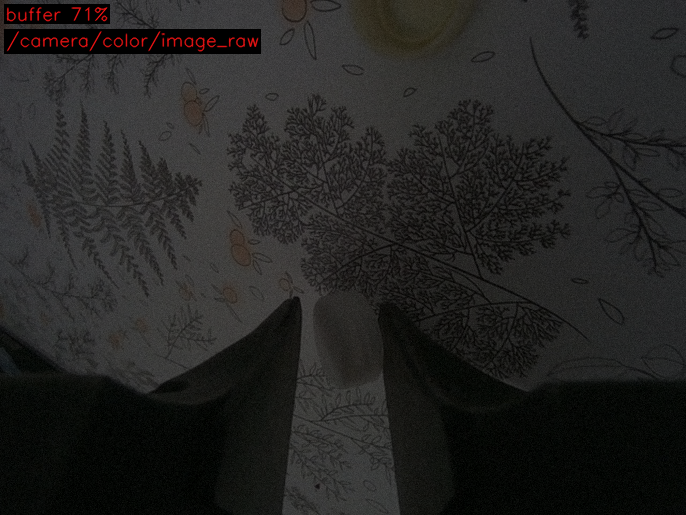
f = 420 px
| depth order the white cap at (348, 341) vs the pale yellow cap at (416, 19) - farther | The white cap |
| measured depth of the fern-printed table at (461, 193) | 4.8 in |
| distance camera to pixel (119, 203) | 8.5 in |
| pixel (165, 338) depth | 9.4 in |
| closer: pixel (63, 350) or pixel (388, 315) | Pixel (388, 315) |
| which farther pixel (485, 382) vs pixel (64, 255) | Pixel (64, 255) |
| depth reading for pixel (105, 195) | 8.6 in |
